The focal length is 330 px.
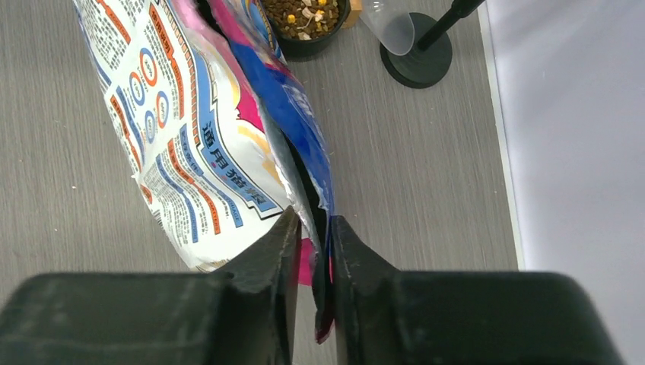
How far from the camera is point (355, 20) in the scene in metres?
0.444

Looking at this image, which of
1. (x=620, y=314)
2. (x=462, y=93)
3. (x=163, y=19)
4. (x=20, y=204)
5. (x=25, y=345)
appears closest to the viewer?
(x=25, y=345)

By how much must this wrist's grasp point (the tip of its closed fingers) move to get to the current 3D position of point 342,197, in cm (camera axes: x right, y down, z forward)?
(2.8, 0.2, 29.2)

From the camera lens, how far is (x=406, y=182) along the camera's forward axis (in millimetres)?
466

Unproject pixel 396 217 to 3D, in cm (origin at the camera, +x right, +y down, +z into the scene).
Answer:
(10.1, 4.8, 45.8)

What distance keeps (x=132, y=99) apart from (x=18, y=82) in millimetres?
229

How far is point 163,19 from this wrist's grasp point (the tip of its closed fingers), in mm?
144

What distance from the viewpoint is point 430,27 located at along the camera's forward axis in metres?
0.476

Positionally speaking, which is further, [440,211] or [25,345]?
[440,211]

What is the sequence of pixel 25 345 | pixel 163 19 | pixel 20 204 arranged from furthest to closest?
1. pixel 20 204
2. pixel 163 19
3. pixel 25 345

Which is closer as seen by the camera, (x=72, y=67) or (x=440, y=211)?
(x=72, y=67)

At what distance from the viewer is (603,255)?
1.322 feet

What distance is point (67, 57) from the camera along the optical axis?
0.376 meters

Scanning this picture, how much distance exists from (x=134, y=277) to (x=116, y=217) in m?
0.407

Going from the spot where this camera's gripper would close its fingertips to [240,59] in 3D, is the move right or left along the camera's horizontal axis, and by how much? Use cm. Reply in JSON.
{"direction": "left", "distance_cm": 3.2}

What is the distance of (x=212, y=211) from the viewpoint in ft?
0.676

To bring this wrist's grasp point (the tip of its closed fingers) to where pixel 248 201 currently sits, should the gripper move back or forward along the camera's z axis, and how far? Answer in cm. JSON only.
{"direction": "forward", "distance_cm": 2.5}

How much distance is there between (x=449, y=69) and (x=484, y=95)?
0.072m

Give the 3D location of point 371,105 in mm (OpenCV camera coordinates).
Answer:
(66, -110, 462)

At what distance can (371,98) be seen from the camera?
46.3cm

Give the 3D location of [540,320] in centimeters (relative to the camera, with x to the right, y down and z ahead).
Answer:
(2.2, 1.4, 3.2)

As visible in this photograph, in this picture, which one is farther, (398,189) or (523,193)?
(523,193)

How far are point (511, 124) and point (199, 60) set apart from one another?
0.501 m

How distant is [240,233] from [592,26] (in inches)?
18.64

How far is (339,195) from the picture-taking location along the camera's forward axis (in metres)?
0.441

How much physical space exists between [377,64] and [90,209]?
16.08 inches

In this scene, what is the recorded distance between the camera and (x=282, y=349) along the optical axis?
0.072 m
